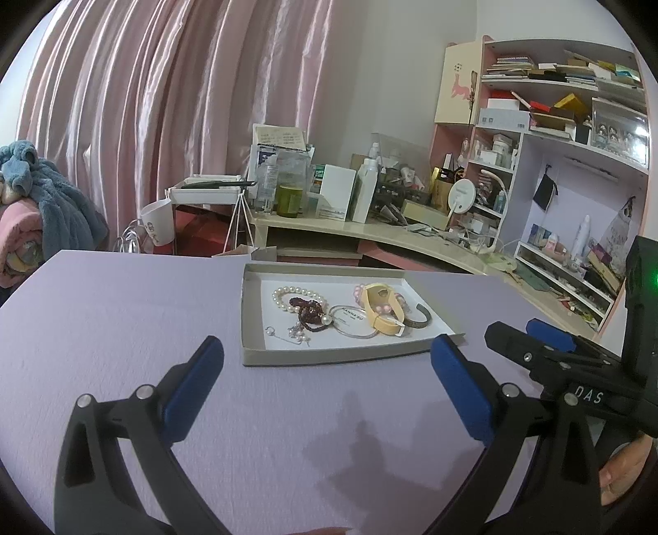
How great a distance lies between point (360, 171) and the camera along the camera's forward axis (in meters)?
1.08

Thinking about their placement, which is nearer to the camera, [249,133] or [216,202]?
[216,202]

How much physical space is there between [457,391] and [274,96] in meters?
1.16

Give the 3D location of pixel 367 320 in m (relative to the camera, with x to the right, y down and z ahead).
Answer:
(0.057, 0.074, 0.358)

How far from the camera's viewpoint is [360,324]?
13.60 inches

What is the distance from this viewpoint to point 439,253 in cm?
80.4

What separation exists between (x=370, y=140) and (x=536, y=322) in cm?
116.0

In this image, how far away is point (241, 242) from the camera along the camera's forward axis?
28.82 inches

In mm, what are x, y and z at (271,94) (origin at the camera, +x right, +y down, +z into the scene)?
(-244, -745, 873)

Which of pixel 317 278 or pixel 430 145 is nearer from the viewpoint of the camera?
pixel 317 278

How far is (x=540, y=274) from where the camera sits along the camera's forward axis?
2.432 ft

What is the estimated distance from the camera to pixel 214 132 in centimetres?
82.0

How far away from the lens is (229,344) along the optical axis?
0.26 meters

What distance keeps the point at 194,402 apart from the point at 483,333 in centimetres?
44.1

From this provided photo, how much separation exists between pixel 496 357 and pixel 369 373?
0.733 feet

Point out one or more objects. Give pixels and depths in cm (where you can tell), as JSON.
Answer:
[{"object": "lilac table", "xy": [123, 329], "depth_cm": 22.8}, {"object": "thin silver bangle", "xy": [350, 325]}, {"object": "yellow band", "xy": [383, 313]}, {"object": "shallow grey tray", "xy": [263, 357], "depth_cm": 23.8}, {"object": "white pearl bracelet", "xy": [286, 290]}, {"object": "cluttered cream desk", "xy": [370, 231], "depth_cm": 86.5}]

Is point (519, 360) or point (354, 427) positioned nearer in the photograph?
point (519, 360)

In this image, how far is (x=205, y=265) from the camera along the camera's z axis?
40.8 cm
